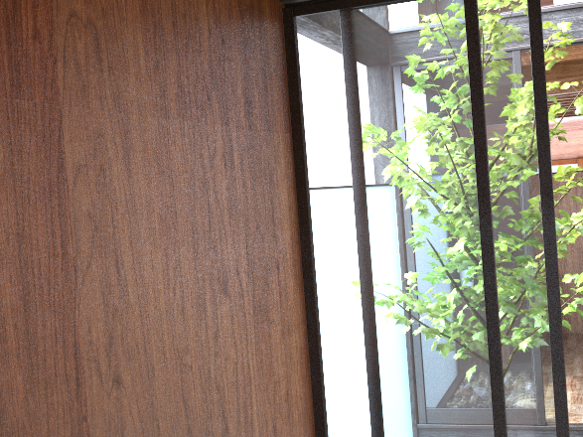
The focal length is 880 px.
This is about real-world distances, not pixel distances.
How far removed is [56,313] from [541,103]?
211 centimetres

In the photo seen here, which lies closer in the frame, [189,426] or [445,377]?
[189,426]

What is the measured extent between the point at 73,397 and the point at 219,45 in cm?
140

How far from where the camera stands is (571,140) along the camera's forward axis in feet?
27.8

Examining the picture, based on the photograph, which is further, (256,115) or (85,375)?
(256,115)

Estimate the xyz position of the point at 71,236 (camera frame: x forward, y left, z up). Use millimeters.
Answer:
(2026, 511, -43)

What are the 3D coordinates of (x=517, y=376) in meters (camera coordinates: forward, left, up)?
(3.42, -0.88, -0.61)

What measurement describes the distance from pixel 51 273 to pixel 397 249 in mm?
1832

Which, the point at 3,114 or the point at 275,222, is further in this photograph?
the point at 275,222

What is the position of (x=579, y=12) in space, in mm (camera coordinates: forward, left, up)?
(5197, -1674, 1198)

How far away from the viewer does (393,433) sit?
3543 millimetres

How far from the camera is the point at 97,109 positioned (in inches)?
85.8

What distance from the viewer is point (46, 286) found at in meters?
1.92

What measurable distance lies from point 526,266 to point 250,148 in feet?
3.80

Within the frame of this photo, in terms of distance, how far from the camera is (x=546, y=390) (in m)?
3.39

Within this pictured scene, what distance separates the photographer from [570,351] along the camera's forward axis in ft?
25.0

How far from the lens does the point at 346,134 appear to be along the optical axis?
355cm

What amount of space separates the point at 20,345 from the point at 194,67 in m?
1.21

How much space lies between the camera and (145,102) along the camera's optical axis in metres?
2.42

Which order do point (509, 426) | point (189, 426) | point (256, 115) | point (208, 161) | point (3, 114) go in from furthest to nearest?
point (509, 426), point (256, 115), point (208, 161), point (189, 426), point (3, 114)

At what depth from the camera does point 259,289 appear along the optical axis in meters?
3.15

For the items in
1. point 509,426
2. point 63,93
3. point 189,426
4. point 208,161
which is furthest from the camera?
point 509,426

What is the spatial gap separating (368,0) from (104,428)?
208 centimetres
